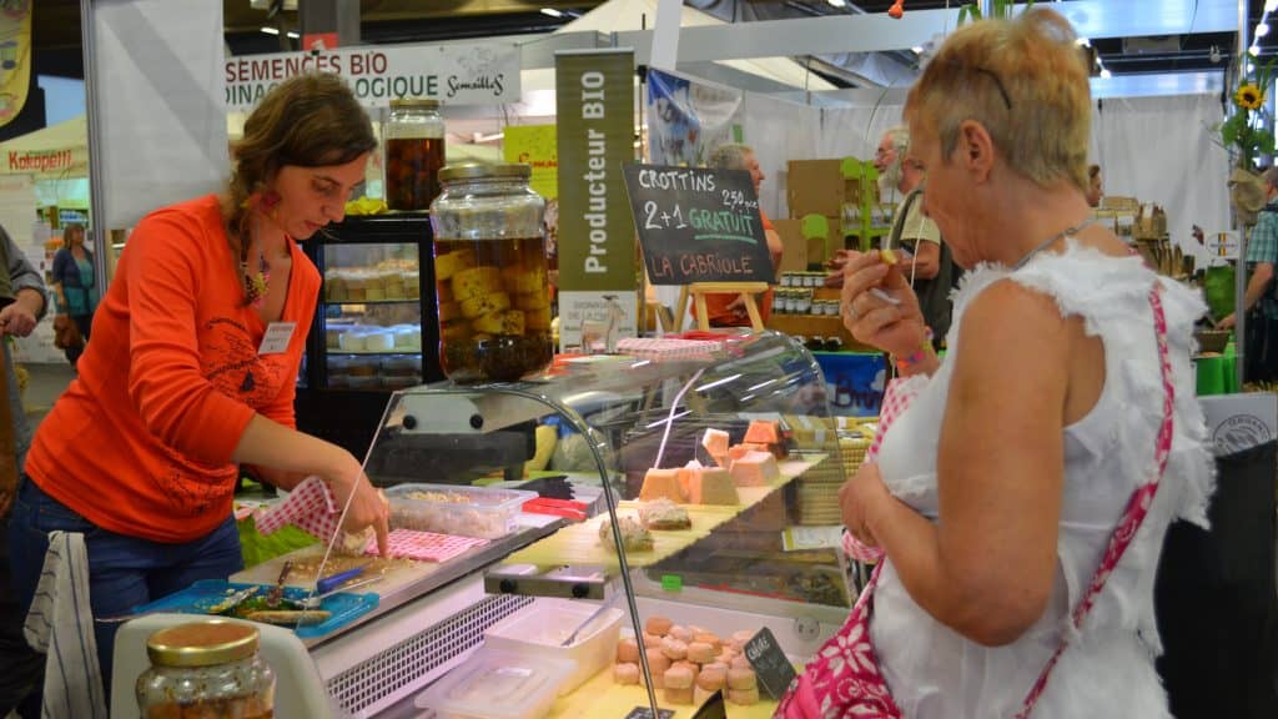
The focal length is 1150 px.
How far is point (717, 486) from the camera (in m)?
2.756
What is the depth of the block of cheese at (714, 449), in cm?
283.4
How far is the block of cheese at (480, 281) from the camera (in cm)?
209.0
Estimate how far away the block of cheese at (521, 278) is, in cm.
214.1
